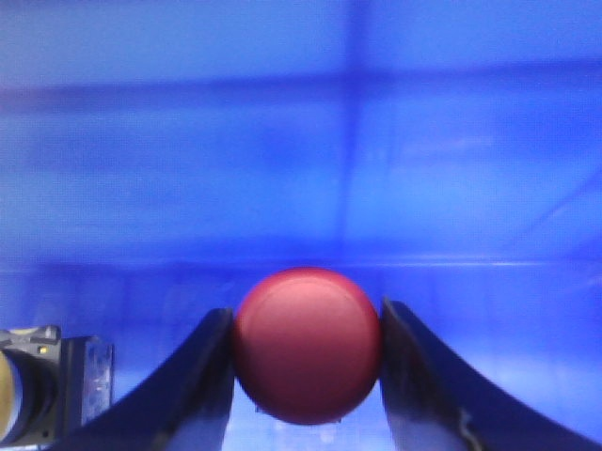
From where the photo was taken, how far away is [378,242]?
0.160 m

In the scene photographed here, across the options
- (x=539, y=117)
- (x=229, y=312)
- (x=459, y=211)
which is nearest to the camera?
(x=539, y=117)

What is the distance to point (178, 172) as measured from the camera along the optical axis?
0.109 meters

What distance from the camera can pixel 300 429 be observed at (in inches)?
6.77

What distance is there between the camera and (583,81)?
0.252ft

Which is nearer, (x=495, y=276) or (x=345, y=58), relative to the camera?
(x=345, y=58)

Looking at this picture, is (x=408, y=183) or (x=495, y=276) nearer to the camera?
(x=408, y=183)

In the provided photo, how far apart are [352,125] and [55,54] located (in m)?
0.051

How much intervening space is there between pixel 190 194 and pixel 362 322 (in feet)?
0.182

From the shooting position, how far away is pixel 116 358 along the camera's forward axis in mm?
186

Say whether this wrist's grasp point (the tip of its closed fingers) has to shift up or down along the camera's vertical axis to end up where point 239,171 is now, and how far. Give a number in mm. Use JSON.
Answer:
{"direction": "up", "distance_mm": 42}

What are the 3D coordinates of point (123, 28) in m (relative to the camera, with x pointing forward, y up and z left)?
(0.065, 0.026, 0.025)

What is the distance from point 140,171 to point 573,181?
10.4 centimetres

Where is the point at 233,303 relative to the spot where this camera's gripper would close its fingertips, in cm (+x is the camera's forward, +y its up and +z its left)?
(7.2, -0.4, 3.0)

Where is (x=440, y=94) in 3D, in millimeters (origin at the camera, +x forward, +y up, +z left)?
(80, 21, -24)

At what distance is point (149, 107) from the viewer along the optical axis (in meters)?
0.083

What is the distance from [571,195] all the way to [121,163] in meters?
0.113

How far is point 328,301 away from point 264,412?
1.10 inches

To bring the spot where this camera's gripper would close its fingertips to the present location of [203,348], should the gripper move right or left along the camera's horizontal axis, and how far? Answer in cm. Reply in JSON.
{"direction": "left", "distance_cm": 2.1}

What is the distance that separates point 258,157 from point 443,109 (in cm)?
4.0

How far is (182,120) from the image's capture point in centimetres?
8.7

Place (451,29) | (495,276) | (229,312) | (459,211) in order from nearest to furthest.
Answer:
(451,29)
(229,312)
(459,211)
(495,276)

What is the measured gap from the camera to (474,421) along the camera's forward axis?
2.64 inches

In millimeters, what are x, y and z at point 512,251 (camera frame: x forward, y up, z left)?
(171, -13, -77)

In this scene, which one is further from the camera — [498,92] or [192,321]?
[192,321]

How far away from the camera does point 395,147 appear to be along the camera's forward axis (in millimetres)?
97

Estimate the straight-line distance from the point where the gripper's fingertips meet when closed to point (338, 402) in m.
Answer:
0.021
